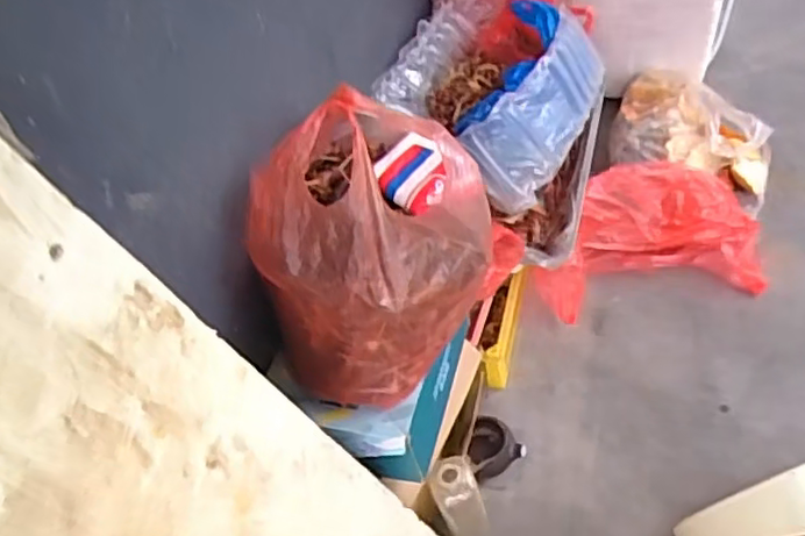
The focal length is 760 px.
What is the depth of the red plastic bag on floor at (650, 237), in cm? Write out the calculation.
Opposite edges: (534, 272), (758, 238)
Actual span ~ 36.7 cm
Apparent span = sqrt((758 - 534)**2 + (272 - 238)**2) = 227 px
Distance from the camera = focal length * actual span / apparent span = 760 * 36.7 / 227 = 122.9 cm
